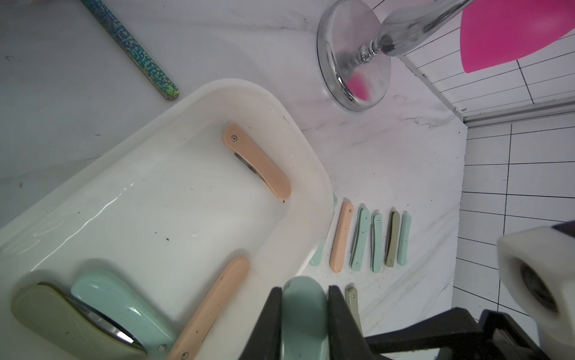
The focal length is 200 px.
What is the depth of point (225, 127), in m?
0.209
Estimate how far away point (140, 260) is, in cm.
17.1
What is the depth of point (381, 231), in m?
0.372
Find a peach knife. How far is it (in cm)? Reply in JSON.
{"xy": [256, 163], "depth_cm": 22.3}
